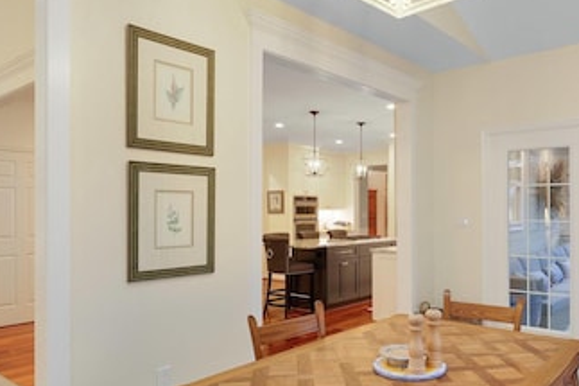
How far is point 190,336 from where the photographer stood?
2711 mm

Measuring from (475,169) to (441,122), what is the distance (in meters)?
0.60

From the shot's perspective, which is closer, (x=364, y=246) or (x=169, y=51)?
(x=169, y=51)

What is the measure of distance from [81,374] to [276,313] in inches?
178

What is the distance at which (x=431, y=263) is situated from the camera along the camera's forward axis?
453 centimetres

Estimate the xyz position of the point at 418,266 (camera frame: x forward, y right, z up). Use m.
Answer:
(4.37, 1.25, -0.70)

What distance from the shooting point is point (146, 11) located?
8.61 ft

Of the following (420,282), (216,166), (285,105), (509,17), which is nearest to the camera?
(216,166)

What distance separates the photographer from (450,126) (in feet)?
14.9

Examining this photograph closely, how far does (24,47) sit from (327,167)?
24.2 ft

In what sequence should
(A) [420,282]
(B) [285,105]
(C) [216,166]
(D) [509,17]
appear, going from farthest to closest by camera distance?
(B) [285,105], (A) [420,282], (D) [509,17], (C) [216,166]

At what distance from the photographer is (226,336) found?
2854 mm

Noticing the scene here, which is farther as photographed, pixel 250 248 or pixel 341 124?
pixel 341 124

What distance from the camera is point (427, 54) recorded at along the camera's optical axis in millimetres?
4163

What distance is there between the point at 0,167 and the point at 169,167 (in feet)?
14.2

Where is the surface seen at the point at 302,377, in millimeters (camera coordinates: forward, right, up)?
(1542, 51, -608)

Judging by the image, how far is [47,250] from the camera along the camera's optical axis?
2.25m

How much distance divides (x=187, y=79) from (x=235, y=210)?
2.54 ft

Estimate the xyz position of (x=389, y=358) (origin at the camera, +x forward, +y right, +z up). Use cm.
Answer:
(162, 36, -58)

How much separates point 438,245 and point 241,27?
2.77 m

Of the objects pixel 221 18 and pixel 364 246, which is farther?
pixel 364 246

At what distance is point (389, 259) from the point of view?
5.21 metres

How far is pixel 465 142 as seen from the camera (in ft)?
14.5
